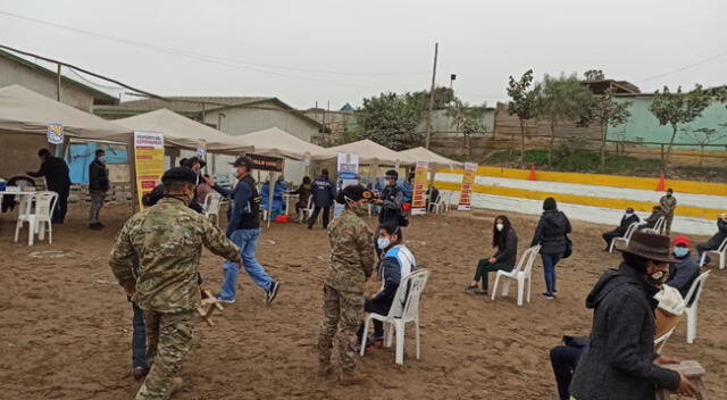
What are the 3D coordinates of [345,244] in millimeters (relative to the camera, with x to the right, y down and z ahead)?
(-141, 358, 3877)

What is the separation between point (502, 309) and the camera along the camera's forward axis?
669cm

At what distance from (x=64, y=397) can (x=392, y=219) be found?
14.0 feet

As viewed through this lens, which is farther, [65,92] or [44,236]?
[65,92]

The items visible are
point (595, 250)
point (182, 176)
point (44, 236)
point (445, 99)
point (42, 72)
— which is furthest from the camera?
point (445, 99)

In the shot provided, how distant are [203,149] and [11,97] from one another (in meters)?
3.59

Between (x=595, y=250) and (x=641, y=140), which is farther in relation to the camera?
(x=641, y=140)

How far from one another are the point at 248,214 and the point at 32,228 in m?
5.32

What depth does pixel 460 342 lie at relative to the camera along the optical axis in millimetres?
5273

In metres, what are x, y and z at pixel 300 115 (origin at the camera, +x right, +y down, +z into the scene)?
(-3.23, -4.33, 24.86)

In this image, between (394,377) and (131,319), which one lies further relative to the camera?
(131,319)

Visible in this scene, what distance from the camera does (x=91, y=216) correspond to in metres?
10.6

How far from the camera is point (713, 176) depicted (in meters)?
19.8

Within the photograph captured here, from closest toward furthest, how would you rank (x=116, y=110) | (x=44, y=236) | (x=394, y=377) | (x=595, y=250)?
(x=394, y=377) < (x=44, y=236) < (x=595, y=250) < (x=116, y=110)

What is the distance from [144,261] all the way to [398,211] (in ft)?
14.0

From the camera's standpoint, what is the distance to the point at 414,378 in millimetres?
4230

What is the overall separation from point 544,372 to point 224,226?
9980mm

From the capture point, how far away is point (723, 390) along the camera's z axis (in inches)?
176

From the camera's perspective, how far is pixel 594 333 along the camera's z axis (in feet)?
7.76

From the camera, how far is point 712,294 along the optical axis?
27.7 ft

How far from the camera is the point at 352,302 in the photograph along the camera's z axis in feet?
12.6

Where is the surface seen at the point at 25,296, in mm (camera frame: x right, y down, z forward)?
(-3962, 1125, 5691)

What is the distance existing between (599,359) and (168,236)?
97.6 inches
